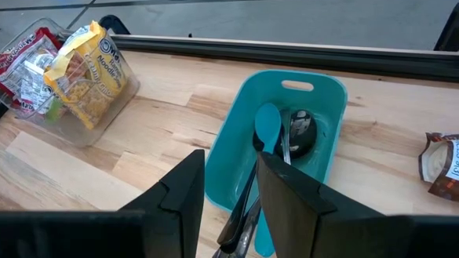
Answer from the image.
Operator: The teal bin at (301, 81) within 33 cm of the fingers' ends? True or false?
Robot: true
